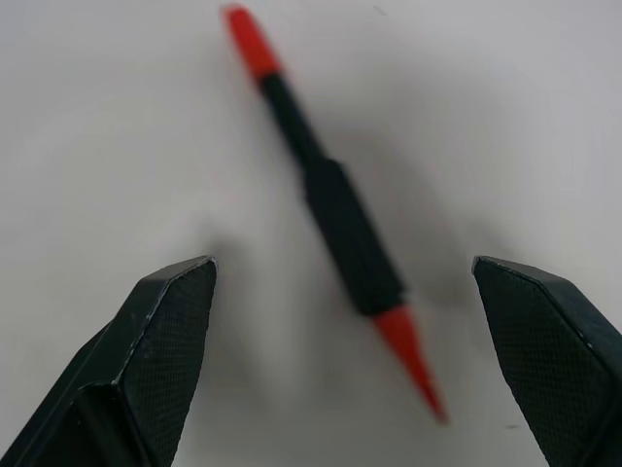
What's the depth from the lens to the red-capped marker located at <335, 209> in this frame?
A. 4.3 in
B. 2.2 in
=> A.
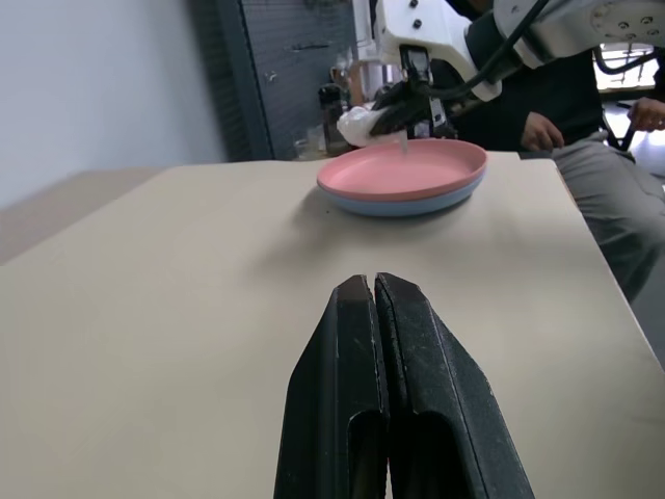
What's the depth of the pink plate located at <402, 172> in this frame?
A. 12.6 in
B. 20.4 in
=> B.
